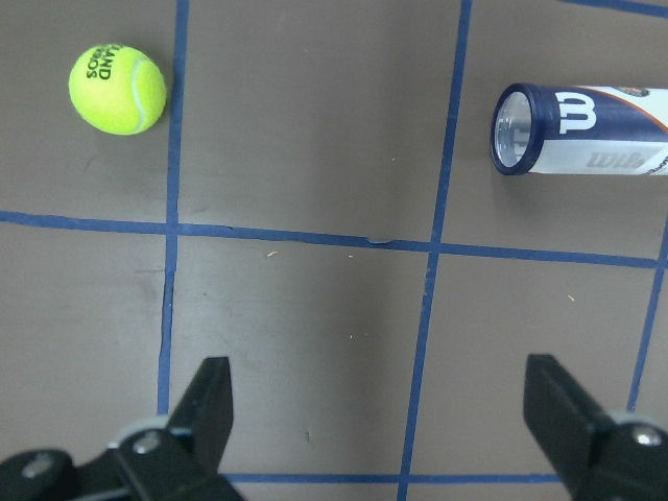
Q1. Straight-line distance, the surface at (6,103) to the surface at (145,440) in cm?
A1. roughly 40.7 centimeters

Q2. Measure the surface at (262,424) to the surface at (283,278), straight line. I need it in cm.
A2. roughly 14.5 centimeters

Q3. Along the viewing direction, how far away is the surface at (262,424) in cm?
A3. roughly 47.0 centimeters

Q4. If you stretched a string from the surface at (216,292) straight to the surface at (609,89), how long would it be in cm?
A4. roughly 36.7 centimeters

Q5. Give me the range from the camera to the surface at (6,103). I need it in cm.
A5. roughly 39.4 centimeters

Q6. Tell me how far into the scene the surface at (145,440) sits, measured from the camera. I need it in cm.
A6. roughly 9.9 centimeters

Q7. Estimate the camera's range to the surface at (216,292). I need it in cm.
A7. roughly 44.2 centimeters

